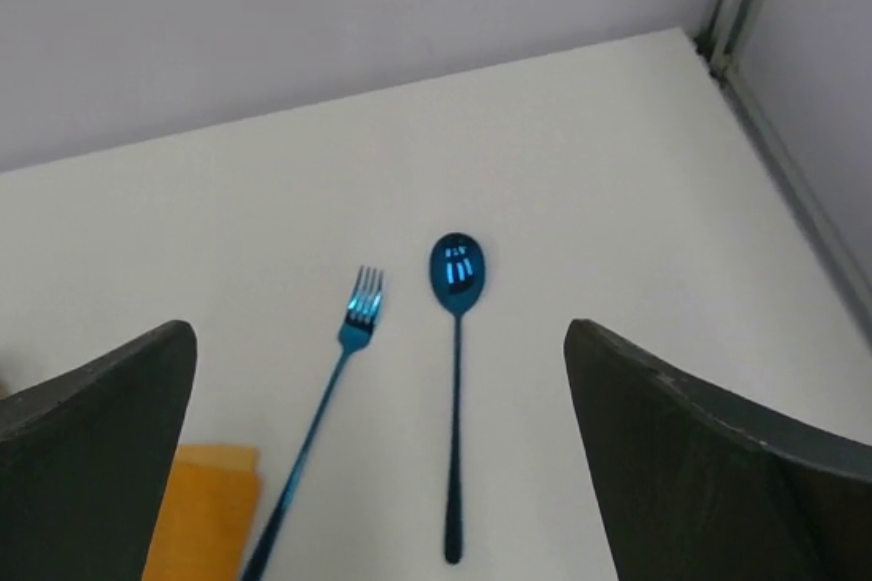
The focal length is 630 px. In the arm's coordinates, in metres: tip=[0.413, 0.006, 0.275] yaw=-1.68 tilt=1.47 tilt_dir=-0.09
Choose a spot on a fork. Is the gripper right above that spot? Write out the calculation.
Fork: at (358, 335)
Where the gripper would land: (462, 528)
Error right in the image ~ -0.062 m
Error up in the image ~ 0.123 m
Image right, in the arm's axes = (cos(yaw), sin(yaw)) = (cos(-1.68), sin(-1.68)) = (-0.109, -0.994)
Image up, in the arm's axes = (-sin(yaw), cos(yaw)) = (0.994, -0.109)
Move = error right * image right + error up * image up = -0.062 * (-0.109, -0.994) + 0.123 * (0.994, -0.109) = (0.129, 0.048) m
Goal = tip + move = (0.413, 0.006) + (0.129, 0.048) = (0.542, 0.054) m
Length of the move = sqrt(0.129**2 + 0.048**2) = 0.138 m
Lined up (within 0.02 m)? 0.138 >= 0.02, so no
